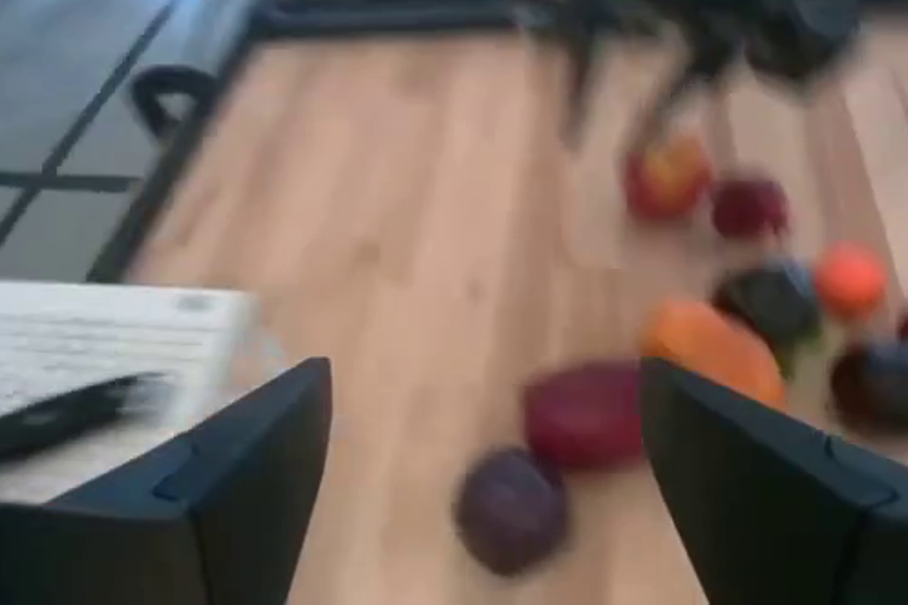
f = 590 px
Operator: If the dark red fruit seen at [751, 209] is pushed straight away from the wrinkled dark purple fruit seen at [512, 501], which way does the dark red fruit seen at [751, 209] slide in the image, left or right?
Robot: right
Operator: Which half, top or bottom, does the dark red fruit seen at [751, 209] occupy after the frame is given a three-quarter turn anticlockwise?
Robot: bottom
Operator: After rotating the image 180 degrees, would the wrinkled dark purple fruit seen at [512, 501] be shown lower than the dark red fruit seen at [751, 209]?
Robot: no
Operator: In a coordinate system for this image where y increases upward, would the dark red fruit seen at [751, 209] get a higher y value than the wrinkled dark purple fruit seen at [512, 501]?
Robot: yes
